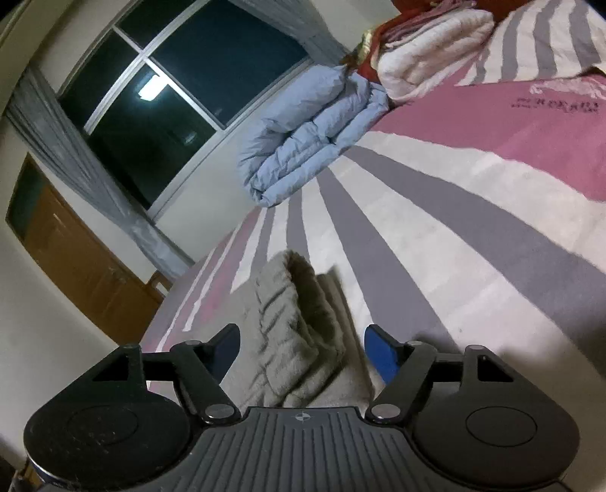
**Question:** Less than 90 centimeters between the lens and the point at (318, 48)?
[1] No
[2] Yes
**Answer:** 1

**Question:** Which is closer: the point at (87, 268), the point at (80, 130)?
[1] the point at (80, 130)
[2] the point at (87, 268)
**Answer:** 1

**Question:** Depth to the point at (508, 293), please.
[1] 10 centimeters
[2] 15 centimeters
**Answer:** 2

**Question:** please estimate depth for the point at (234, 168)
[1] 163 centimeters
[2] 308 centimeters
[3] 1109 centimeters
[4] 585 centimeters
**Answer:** 1

